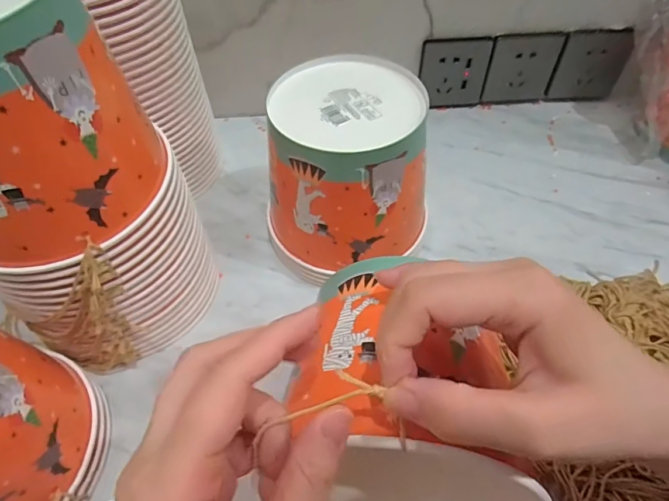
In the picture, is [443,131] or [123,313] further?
[443,131]

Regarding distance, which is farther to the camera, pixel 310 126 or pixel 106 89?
pixel 310 126

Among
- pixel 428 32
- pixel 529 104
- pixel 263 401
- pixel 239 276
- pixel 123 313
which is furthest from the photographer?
pixel 529 104

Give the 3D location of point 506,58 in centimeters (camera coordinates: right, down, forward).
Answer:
(21.3, -23.8, 55.8)

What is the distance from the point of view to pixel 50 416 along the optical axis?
0.301 metres

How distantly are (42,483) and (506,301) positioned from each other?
0.312m

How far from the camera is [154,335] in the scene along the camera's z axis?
1.281 ft

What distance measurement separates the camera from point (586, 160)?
0.545 meters

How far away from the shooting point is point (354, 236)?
39.0 cm

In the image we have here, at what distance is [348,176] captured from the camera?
34.2cm

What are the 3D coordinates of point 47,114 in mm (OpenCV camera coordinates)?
(-150, -71, 236)

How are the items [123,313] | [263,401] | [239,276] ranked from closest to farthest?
[263,401] < [123,313] < [239,276]

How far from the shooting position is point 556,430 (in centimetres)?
16.1

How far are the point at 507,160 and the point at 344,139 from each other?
288 millimetres

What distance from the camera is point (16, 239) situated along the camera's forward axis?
26.8 cm

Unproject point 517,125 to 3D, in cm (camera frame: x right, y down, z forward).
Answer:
(23.6, -16.1, 58.2)

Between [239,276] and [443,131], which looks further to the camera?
[443,131]

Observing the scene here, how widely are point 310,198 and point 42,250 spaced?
7.42 inches

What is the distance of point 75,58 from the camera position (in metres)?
0.240

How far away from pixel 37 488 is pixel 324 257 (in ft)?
0.866

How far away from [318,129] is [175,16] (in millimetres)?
187

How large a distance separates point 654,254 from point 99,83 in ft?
1.675

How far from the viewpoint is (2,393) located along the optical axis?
26.5 centimetres
